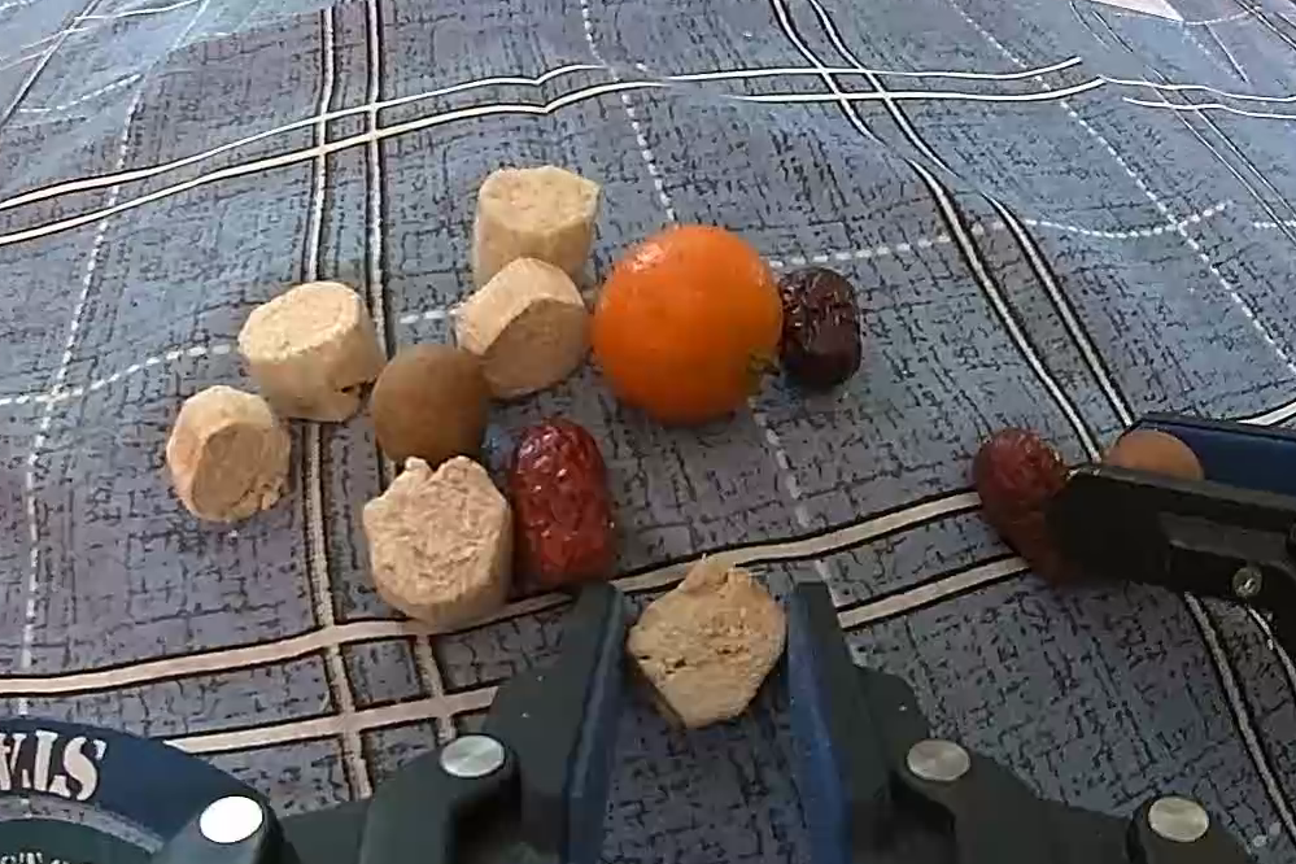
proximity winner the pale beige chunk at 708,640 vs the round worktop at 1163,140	pale beige chunk
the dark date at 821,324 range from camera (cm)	15
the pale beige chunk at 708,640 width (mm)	23
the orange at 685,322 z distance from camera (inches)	5
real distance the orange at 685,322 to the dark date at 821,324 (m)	0.03
